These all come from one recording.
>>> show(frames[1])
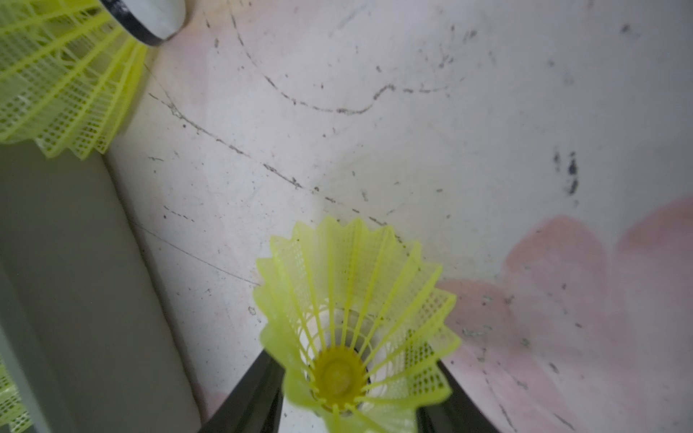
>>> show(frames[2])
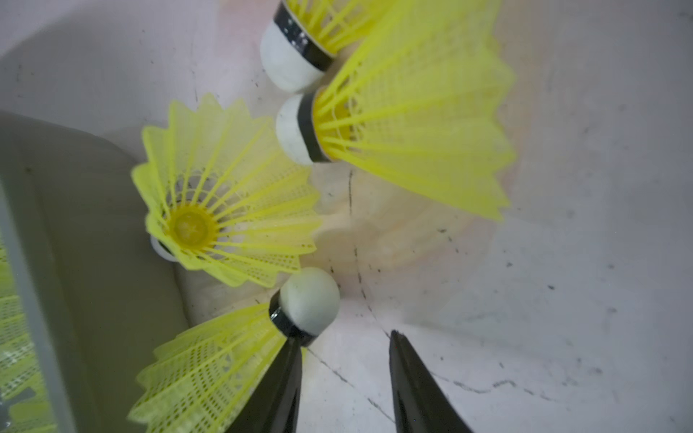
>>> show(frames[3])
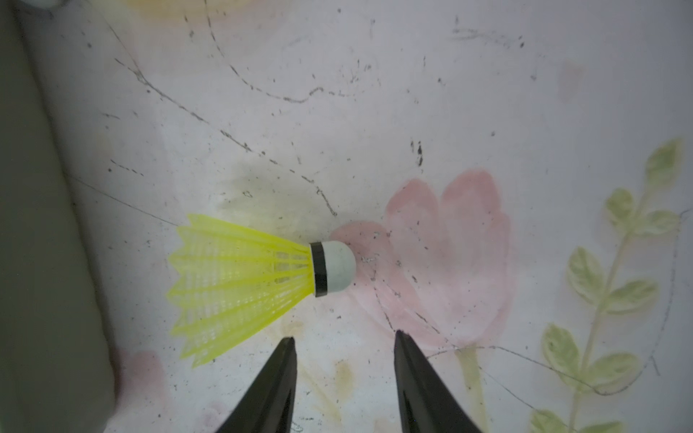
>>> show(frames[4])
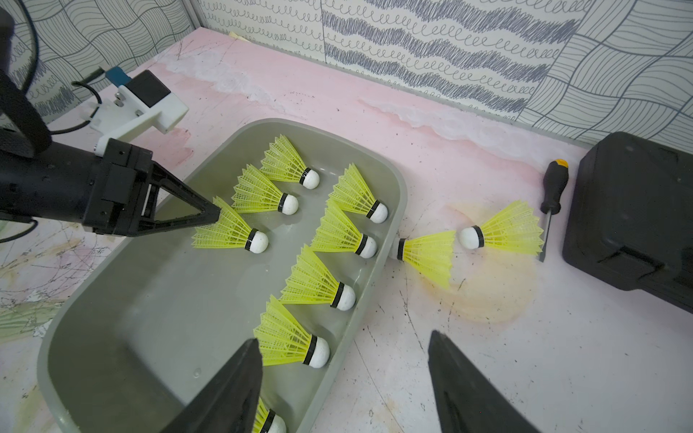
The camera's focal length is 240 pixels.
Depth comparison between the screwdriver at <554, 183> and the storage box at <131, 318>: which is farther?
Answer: screwdriver
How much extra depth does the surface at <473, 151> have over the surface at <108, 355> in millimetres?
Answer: 144
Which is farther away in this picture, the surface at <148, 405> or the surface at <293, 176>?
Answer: surface at <293, 176>
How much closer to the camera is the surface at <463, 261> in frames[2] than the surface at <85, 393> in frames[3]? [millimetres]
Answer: 28
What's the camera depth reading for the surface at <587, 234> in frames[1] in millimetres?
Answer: 80
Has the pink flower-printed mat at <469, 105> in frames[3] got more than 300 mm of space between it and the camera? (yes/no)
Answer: No.
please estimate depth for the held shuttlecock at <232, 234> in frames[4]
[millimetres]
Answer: 290
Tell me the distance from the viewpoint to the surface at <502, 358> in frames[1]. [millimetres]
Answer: 96
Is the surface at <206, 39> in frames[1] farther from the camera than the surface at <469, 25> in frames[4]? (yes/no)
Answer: No.
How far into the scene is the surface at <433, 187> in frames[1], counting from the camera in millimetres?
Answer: 91
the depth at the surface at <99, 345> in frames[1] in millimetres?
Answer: 108
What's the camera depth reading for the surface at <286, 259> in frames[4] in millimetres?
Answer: 309
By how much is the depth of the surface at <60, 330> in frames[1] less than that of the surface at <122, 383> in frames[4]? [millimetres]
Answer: 145
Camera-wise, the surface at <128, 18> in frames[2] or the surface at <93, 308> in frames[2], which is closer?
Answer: surface at <93, 308> in frames[2]
